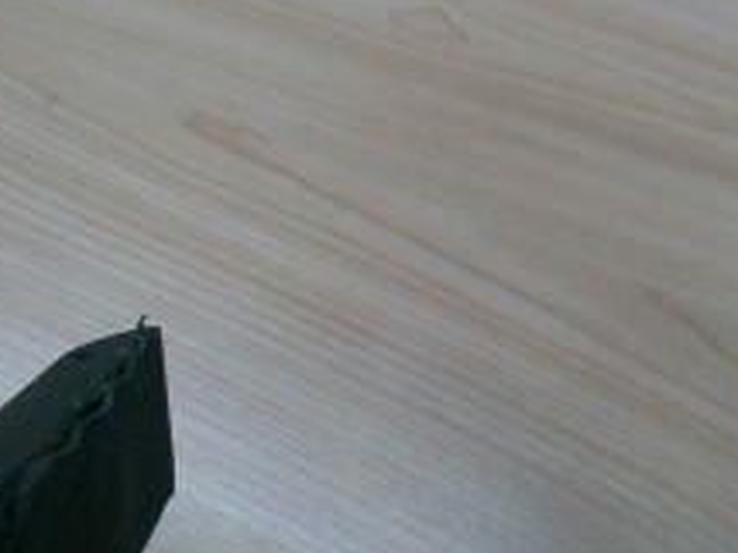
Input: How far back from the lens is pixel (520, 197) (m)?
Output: Approx. 0.175 metres.
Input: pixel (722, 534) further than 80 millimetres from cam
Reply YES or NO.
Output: YES.
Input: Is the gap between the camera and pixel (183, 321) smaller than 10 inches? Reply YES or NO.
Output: YES.
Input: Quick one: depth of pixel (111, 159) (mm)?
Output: Approx. 182 millimetres.
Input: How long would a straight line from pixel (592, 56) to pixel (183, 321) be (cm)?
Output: Approx. 12.5 centimetres.
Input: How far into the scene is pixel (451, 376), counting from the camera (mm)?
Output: Approx. 153 millimetres.
